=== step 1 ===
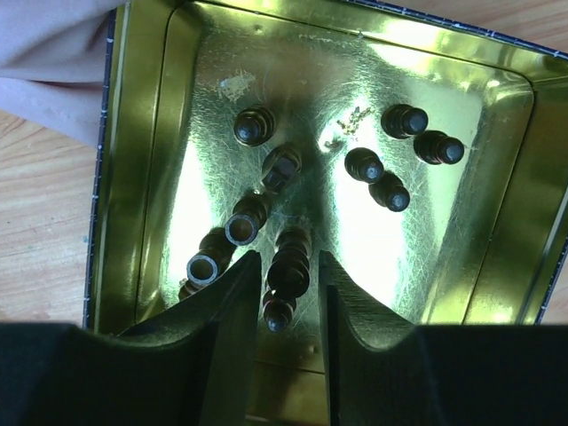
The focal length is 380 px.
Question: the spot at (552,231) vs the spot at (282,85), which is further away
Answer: spot at (282,85)

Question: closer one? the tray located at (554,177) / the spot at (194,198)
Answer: tray located at (554,177)

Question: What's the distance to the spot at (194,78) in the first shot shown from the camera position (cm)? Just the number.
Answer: 17.6

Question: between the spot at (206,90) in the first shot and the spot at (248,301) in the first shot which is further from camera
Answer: spot at (206,90) in the first shot

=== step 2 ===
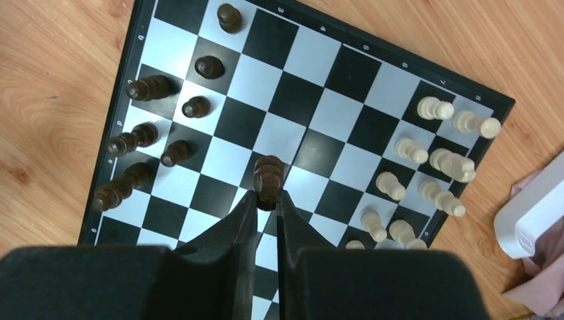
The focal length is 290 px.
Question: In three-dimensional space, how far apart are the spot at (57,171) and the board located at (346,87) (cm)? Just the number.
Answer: 24.5

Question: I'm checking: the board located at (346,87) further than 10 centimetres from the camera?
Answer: yes

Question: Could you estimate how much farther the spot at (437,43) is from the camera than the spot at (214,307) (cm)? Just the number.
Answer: 16.8

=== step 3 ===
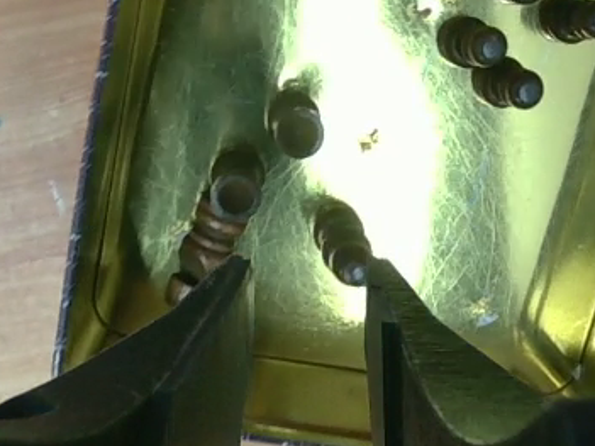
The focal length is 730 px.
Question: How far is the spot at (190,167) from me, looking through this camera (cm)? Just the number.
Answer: 22.7

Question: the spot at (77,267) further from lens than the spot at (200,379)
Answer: yes

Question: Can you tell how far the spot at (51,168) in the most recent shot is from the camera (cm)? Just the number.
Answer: 22.8

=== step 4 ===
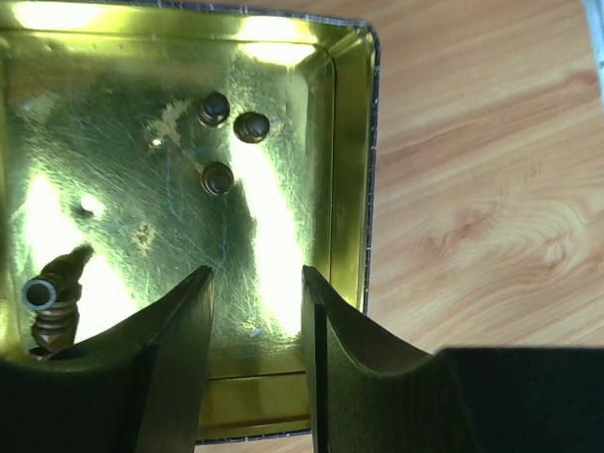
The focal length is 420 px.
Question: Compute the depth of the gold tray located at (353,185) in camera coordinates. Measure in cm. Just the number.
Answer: 18.9

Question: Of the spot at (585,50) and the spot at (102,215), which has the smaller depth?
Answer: spot at (102,215)

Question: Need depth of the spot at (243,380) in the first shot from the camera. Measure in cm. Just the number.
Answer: 10.8

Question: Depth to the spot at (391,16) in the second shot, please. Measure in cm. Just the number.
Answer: 21.1

